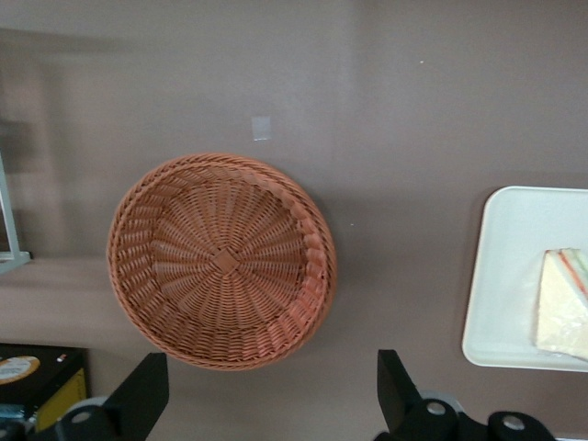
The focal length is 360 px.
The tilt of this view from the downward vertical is 13 degrees.
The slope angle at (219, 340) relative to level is 56 degrees.
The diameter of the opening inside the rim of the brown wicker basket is 27.4 cm.
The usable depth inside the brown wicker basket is 4.6 cm.
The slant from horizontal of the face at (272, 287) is 2 degrees.
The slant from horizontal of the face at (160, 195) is 60 degrees.
